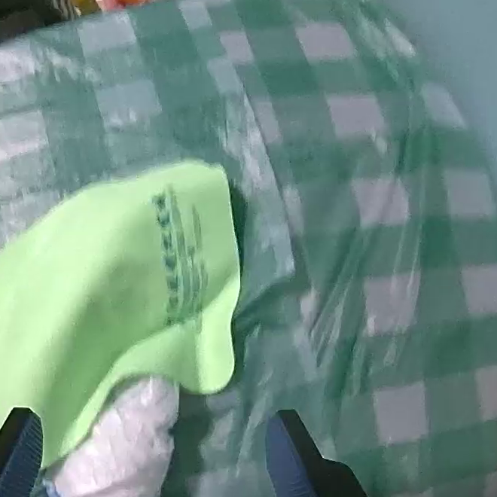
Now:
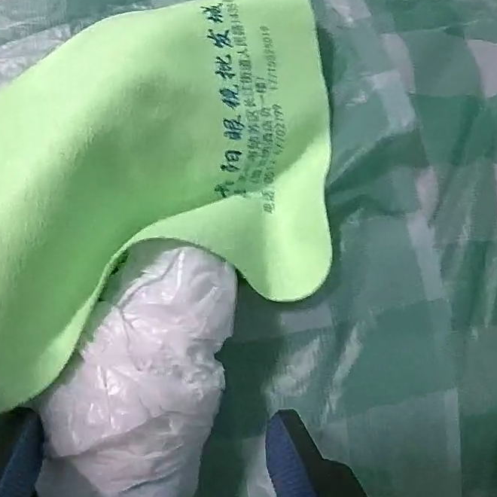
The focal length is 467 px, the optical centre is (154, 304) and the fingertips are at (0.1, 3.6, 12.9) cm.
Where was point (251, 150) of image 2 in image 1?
[185, 295]
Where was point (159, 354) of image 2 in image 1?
[141, 433]
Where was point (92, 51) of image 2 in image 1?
[79, 225]
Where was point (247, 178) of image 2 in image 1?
[184, 310]
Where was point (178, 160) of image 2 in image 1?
[139, 308]
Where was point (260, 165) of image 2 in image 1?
[192, 301]
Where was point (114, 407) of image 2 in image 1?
[117, 463]
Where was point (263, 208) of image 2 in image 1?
[195, 330]
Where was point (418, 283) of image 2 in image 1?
[300, 371]
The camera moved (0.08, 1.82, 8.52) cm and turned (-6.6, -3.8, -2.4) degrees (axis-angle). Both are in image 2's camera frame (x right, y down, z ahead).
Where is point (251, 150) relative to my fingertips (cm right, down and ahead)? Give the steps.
Same point in image 1: (185, 295)
Lens distortion: too large to triangulate
Estimated depth ≈ 13.6 cm
Right of the camera ≈ 3.0 cm
Down from the camera ≈ -4.8 cm
Offset = (right, down, depth) - fingertips = (3.0, -4.8, 13.6) - (0.1, 3.6, 12.9) = (2.9, -8.4, 0.7) cm
Between the fingers? no
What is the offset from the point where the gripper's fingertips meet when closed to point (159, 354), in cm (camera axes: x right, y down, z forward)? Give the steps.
Same point in image 1: (141, 433)
Lens distortion: too large to triangulate
Estimated depth ≈ 11.3 cm
Right of the camera = (x - centre x) * depth / focal length = (159 - 154) * 11.3 / 467 = 0.1 cm
Down from the camera = (y - centre y) * depth / focal length = (354 - 304) * 11.3 / 467 = 1.2 cm
Offset = (right, down, depth) - fingertips = (0.1, 1.2, 11.3) - (0.1, 3.6, 12.9) = (0.0, -2.4, -1.6) cm
Between the fingers? no
